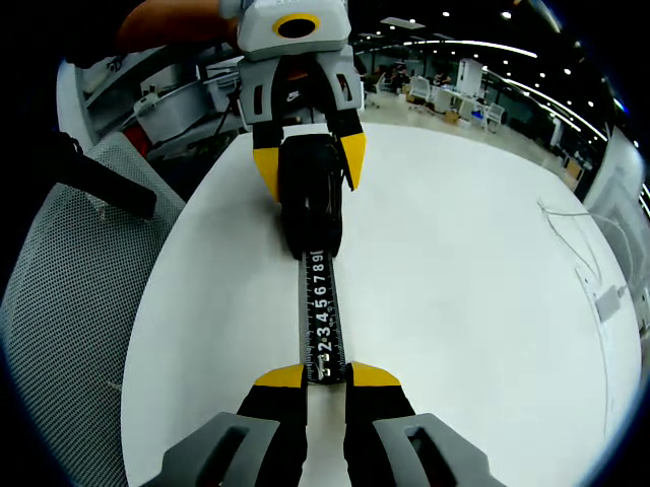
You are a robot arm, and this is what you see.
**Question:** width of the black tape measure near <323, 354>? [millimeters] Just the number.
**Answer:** 23

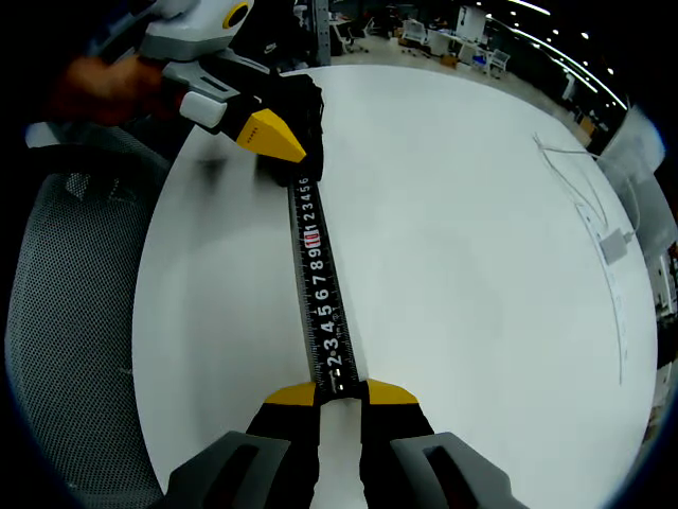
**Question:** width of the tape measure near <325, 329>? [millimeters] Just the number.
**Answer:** 23

